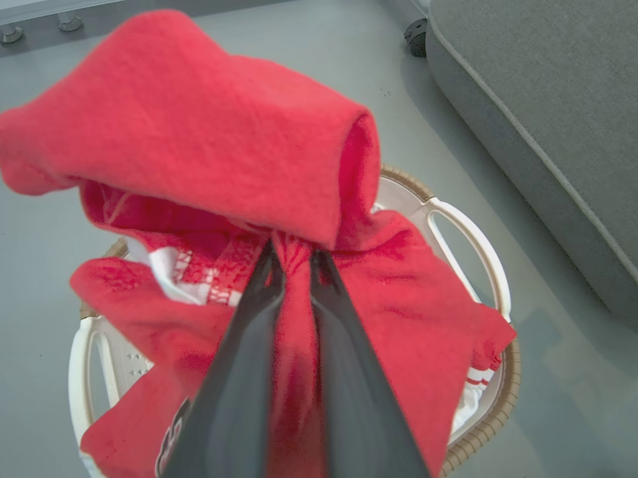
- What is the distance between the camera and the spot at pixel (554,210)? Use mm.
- The spot at pixel (554,210) appears at a camera distance of 416 mm.
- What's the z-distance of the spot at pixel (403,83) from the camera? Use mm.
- The estimated depth of the spot at pixel (403,83) from the camera is 553 mm.
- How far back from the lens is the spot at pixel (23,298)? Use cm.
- The z-distance from the camera to the spot at pixel (23,298) is 32.0 cm.
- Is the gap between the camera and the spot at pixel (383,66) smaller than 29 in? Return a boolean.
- True
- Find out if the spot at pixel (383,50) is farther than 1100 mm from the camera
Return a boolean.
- False
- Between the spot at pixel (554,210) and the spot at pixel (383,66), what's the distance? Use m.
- The 3D distance between the spot at pixel (554,210) and the spot at pixel (383,66) comes to 0.348 m.
